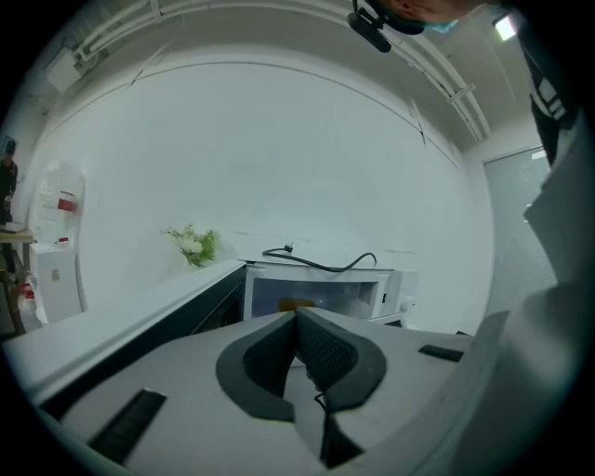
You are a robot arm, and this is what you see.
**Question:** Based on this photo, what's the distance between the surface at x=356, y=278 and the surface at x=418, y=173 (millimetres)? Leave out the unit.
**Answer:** 1095

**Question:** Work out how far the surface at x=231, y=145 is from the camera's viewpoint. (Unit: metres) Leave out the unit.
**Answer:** 0.522

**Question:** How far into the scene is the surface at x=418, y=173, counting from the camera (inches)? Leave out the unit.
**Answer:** 31.9

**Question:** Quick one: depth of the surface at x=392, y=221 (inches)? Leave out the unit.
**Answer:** 28.0

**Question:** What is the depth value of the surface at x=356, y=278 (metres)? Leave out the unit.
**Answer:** 0.291

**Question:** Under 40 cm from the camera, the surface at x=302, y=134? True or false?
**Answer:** false

